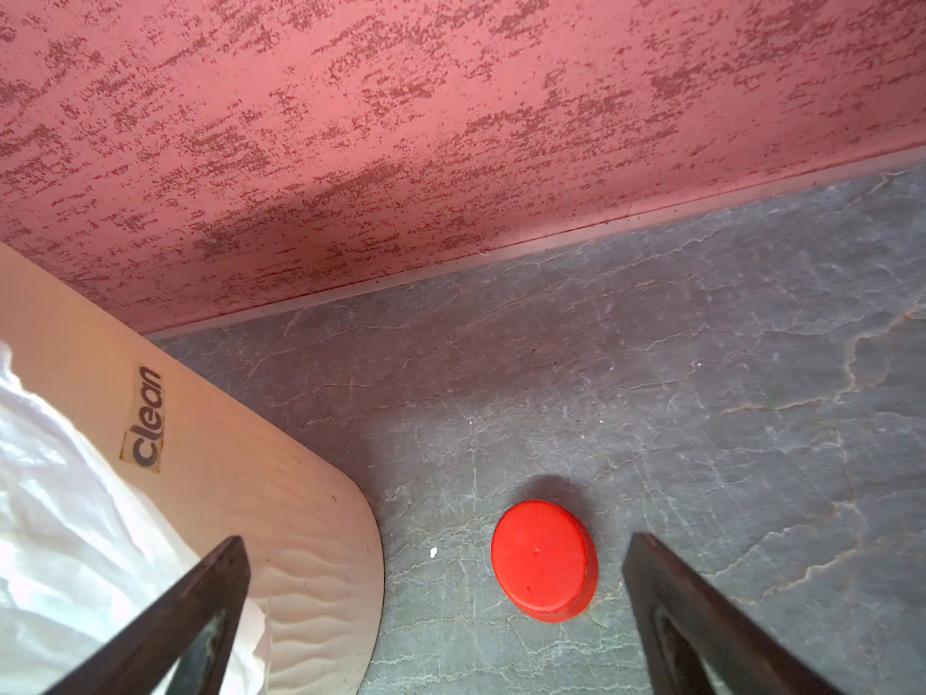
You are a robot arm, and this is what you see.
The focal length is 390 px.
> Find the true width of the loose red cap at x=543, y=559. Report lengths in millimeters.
About 67 mm
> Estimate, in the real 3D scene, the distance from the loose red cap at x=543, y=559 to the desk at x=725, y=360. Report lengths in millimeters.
About 200 mm
